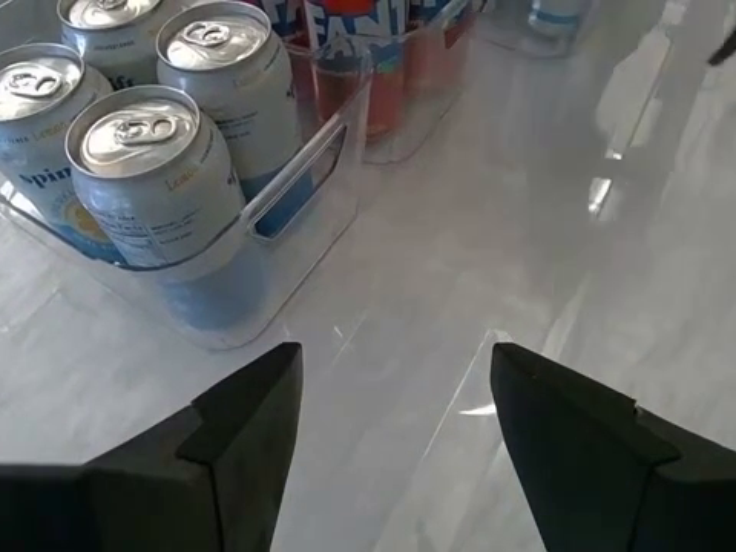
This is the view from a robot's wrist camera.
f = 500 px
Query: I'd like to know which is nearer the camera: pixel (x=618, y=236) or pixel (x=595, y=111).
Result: Pixel (x=618, y=236).
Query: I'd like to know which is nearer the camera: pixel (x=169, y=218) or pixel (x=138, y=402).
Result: Pixel (x=169, y=218).
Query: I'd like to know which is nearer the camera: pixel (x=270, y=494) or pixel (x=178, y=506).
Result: Pixel (x=178, y=506).
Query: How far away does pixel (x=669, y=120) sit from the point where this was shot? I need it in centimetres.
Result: 37.3 cm.
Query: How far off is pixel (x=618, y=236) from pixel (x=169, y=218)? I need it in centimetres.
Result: 26.7 cm.
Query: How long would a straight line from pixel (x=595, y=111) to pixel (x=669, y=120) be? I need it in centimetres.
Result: 5.3 cm.
